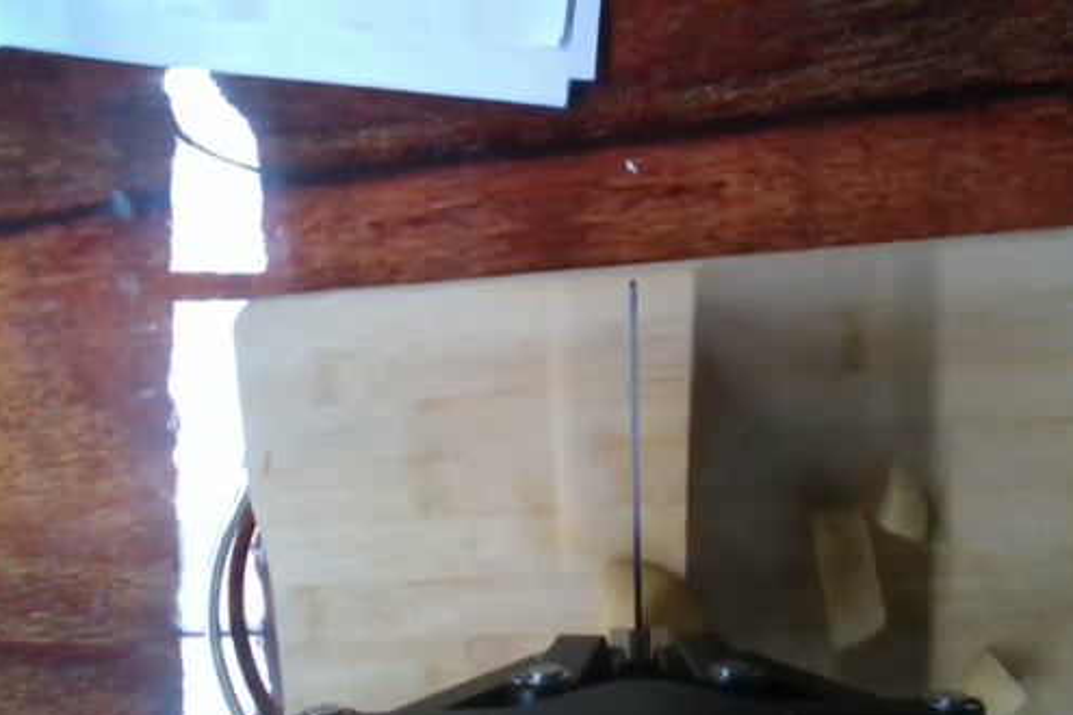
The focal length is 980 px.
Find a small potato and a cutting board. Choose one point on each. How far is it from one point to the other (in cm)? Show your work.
Small potato: pixel (855, 607), depth ≈ 29.7 cm
Cutting board: pixel (1063, 365), depth ≈ 30.0 cm
Offset in the image plane ≈ 9.8 cm
Depth offset = 30.0 - 29.7 = 0.3 cm
Distance = √(offset in the image plane² + depth offset²) = √(9.8² + 0.3²) = 9.8 cm
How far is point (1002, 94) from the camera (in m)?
0.313
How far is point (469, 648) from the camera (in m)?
0.329
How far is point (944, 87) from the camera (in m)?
0.315
